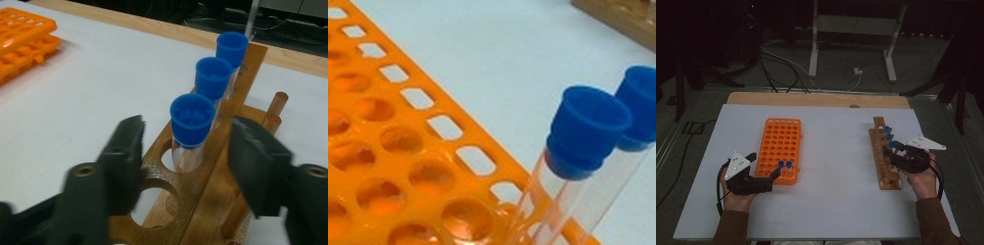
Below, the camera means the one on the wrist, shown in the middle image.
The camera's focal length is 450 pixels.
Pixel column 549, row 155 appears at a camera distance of 0.116 m.
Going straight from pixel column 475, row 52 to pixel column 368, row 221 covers 0.225 m.
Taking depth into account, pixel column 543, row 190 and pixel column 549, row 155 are 0.012 m apart.
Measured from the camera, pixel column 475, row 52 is 0.355 m away.
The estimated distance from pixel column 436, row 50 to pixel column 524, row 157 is 0.119 m.
